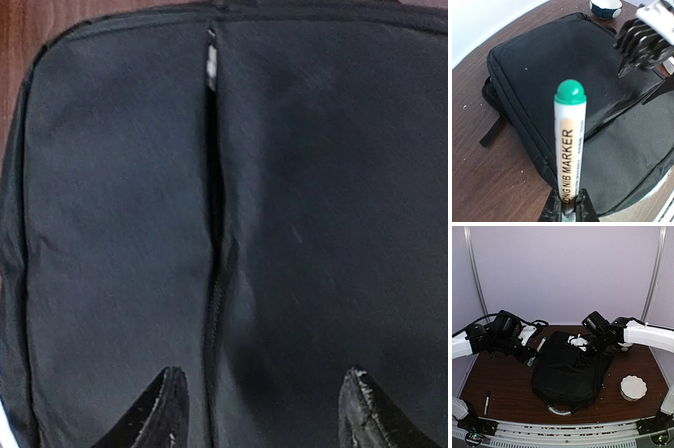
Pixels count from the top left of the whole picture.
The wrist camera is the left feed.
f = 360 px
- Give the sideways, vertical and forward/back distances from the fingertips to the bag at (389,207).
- right 5.3 cm / up 2.5 cm / forward 6.5 cm
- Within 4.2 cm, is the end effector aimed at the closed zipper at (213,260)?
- yes
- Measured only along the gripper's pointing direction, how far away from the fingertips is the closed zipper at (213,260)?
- 5.5 cm
